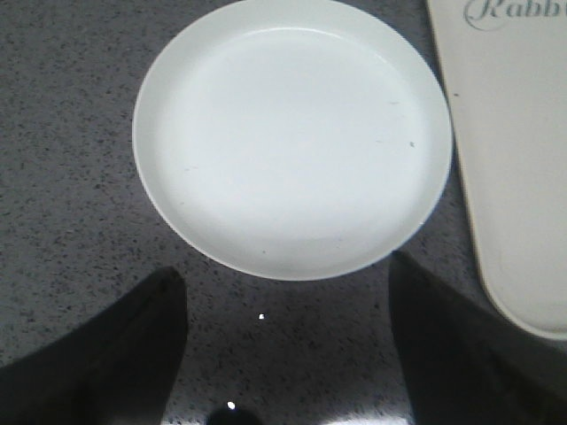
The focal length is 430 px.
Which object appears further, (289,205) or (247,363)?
(289,205)

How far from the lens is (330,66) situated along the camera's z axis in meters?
0.291

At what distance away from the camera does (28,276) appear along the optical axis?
0.244m

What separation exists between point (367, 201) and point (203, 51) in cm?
14.5

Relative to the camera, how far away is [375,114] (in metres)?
0.278

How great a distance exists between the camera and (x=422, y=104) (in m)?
0.270

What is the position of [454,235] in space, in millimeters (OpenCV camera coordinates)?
(98, 25, 251)

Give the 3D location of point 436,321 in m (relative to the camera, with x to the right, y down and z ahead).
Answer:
(0.031, 0.027, 0.090)

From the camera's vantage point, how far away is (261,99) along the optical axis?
283mm

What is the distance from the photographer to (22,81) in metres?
0.291

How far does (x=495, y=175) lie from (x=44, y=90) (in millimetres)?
291

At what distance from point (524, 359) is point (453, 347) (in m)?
0.016

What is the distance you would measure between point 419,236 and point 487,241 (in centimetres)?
3.7

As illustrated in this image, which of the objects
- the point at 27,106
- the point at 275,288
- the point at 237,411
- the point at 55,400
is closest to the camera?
the point at 55,400

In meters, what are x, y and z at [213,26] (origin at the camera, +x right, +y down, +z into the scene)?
(-0.046, -0.110, 0.288)

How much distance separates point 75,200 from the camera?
0.854 feet

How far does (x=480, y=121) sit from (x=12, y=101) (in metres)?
0.301

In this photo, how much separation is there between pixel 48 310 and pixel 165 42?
18.7 cm

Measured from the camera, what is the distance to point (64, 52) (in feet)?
0.981

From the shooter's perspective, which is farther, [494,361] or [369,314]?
[369,314]

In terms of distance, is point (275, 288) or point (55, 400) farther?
point (275, 288)

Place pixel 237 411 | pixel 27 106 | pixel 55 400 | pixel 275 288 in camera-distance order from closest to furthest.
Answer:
pixel 55 400, pixel 237 411, pixel 275 288, pixel 27 106

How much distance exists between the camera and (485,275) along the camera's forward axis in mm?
229
